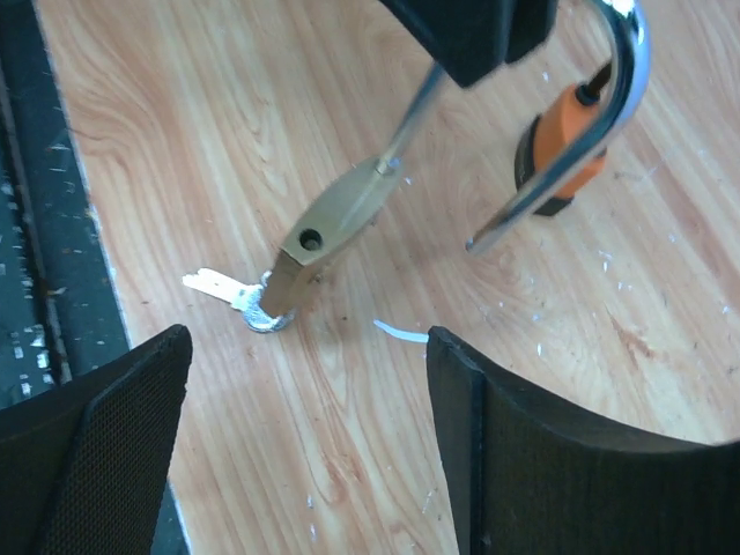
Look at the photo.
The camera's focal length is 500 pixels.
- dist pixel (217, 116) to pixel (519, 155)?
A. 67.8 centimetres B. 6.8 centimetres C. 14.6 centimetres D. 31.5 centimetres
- C. 14.6 centimetres
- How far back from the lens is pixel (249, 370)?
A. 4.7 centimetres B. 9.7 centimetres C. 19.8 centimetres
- C. 19.8 centimetres
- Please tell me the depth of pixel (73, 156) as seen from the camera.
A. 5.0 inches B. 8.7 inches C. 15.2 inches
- B. 8.7 inches
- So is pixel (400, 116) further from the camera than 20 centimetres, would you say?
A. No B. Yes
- B. Yes
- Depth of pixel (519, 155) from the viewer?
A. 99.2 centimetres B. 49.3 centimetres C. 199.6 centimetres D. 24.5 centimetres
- D. 24.5 centimetres
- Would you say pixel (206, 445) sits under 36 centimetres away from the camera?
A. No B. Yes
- B. Yes
